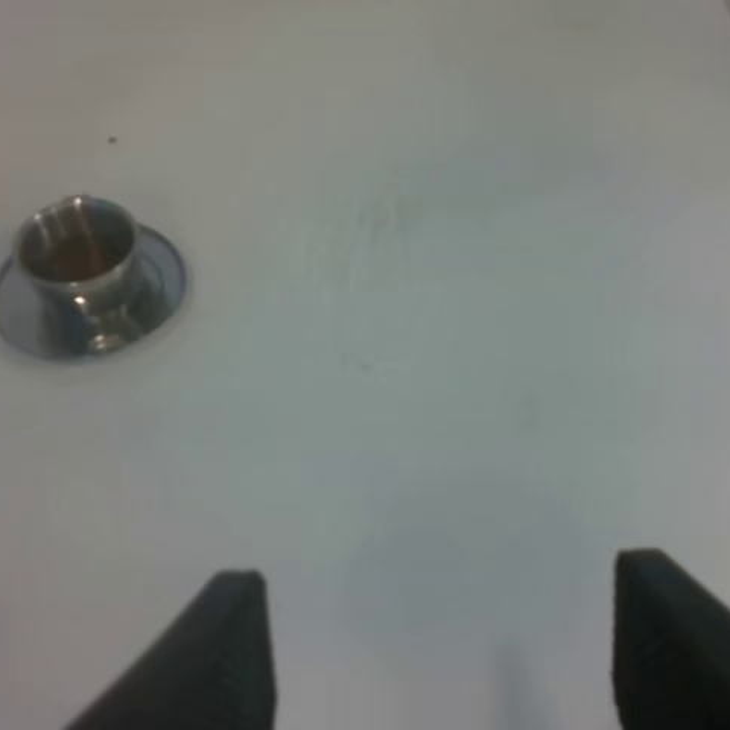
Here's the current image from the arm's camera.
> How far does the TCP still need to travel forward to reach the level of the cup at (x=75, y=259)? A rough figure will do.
The forward distance from the fingertips along the gripper's pointing direction to the cup at (x=75, y=259) is 33cm.
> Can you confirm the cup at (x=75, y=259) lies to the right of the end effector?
No
